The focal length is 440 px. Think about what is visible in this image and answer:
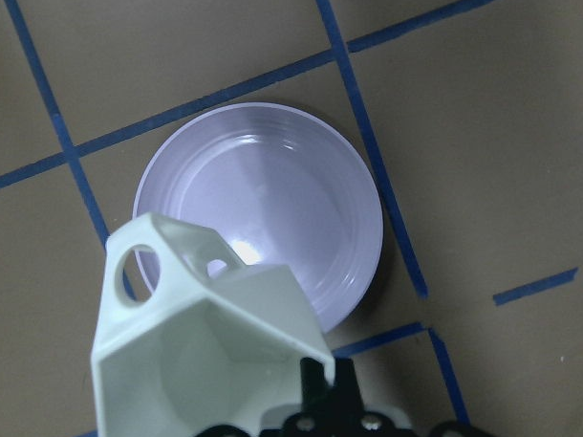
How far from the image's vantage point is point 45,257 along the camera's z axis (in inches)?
14.65

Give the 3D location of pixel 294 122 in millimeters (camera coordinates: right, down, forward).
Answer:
(3, -72, 333)

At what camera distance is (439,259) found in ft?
1.183

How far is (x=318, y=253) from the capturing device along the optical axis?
1.170ft

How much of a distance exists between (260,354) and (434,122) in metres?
0.236

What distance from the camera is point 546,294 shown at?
1.187 ft

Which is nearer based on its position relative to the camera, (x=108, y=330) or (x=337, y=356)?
(x=108, y=330)

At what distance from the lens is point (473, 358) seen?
1.219ft

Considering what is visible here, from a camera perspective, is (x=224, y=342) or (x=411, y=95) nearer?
(x=224, y=342)

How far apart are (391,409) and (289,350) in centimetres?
23.9

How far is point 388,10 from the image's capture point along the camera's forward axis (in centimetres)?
33.5

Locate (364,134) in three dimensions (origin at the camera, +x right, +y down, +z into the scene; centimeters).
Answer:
(5.8, -6.6, 34.8)

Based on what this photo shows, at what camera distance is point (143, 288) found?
1.228 feet

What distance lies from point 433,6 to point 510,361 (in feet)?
0.970

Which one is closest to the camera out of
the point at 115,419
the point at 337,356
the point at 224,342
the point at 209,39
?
the point at 115,419

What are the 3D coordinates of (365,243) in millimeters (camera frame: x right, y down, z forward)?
(58, 19, 344)

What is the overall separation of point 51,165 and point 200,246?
212mm

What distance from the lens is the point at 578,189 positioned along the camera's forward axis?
1.144 feet

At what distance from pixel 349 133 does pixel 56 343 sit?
305 mm

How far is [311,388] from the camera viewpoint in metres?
0.134

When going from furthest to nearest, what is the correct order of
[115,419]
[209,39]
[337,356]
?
[337,356] > [209,39] > [115,419]

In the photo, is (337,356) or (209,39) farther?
(337,356)

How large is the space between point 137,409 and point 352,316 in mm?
227
